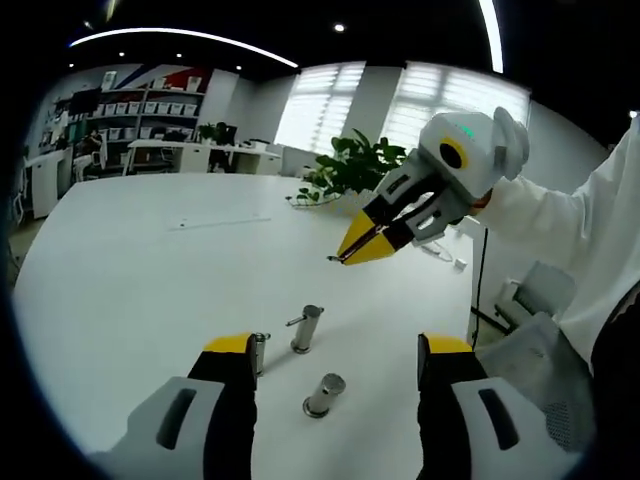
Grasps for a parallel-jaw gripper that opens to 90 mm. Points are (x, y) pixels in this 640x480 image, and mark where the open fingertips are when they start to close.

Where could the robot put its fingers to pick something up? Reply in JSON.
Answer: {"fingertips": [[307, 384], [335, 412]]}

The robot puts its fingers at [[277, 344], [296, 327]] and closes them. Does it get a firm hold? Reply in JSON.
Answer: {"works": false, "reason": "finger_hits_object"}

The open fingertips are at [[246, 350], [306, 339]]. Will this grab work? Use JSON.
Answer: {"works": false, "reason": "finger_hits_object"}

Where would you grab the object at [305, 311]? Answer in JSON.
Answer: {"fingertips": [[294, 312], [311, 348]]}

